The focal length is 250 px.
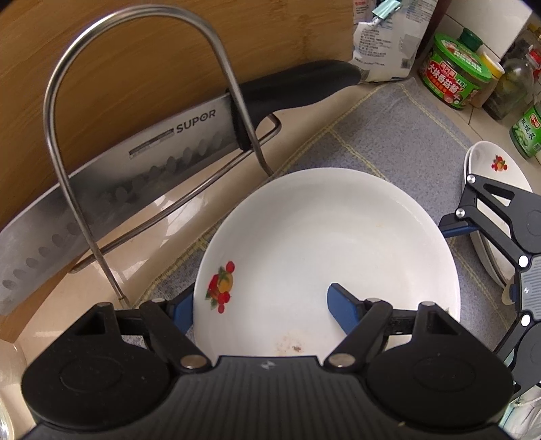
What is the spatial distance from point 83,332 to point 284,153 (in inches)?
7.21

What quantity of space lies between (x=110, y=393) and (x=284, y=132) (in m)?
0.214

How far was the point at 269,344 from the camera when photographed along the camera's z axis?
0.140m

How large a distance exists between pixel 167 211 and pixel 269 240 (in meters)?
0.065

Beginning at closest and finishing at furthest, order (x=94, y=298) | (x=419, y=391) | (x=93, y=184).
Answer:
1. (x=419, y=391)
2. (x=93, y=184)
3. (x=94, y=298)

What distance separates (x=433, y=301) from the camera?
14.1cm

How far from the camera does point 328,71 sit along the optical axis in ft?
0.469

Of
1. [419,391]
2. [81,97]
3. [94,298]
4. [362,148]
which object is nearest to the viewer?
[419,391]

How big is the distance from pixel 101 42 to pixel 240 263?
0.440 feet

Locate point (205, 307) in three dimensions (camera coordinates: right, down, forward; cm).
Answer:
(-3.3, 4.2, 12.6)

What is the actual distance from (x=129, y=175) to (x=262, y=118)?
78 millimetres

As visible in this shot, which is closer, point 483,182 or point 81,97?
point 81,97

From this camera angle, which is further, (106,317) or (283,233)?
(283,233)

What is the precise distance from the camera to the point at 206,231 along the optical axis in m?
0.173

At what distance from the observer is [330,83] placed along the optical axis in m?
0.151

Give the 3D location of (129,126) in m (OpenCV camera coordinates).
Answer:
(-0.060, -0.044, 0.091)

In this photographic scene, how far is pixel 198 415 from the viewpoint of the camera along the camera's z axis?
41 mm

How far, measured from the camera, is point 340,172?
0.510ft

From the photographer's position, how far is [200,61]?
0.097 meters

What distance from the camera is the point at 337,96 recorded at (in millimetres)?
236

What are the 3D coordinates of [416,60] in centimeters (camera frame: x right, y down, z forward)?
(24.6, -27.6, 29.4)

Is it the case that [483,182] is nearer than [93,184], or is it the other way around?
[93,184]

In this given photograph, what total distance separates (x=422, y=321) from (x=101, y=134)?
14.4 cm
